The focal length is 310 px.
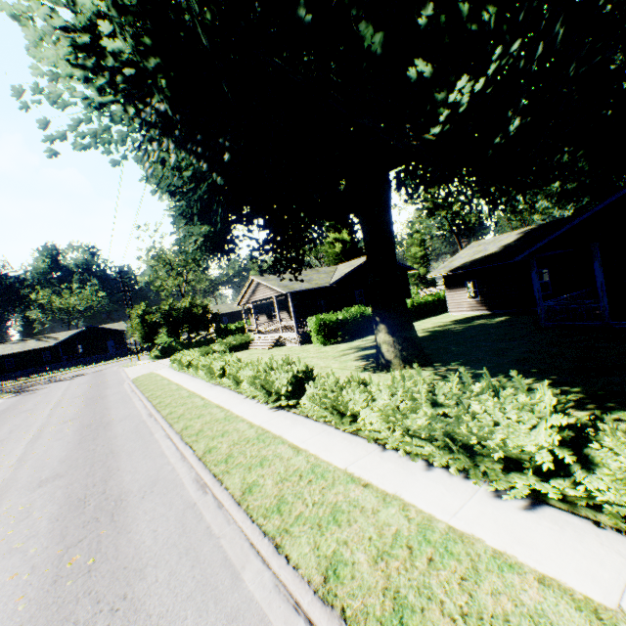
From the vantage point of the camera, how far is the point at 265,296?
94.5 ft

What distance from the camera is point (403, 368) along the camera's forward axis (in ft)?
42.0

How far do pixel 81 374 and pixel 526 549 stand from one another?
152 feet

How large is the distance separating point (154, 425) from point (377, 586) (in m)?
10.7

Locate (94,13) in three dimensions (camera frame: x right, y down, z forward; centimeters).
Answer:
(-480, -659, 688)

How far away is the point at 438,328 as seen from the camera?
2128cm

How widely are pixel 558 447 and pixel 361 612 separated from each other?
3.38 m

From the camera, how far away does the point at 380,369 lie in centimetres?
1345

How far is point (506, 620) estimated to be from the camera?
10.00ft

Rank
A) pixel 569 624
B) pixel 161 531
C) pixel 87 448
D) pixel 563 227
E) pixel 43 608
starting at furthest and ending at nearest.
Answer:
pixel 563 227, pixel 87 448, pixel 161 531, pixel 43 608, pixel 569 624

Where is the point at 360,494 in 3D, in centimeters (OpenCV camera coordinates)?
(81, 310, 536)

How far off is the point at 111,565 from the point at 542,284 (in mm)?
34992

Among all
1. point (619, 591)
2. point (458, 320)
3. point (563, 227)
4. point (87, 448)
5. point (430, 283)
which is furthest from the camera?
point (430, 283)

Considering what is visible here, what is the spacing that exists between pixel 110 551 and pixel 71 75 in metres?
10.3

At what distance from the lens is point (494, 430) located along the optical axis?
513 cm

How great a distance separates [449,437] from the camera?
18.2ft

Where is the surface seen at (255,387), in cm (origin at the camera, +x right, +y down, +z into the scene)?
(-219, 286, 1197)

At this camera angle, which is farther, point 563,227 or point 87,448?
point 563,227

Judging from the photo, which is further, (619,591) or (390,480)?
(390,480)

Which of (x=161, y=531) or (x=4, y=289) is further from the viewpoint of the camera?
(x=4, y=289)

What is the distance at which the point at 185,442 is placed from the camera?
9.26 metres

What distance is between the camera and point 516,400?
17.5 feet

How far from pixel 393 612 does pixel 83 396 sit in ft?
81.3
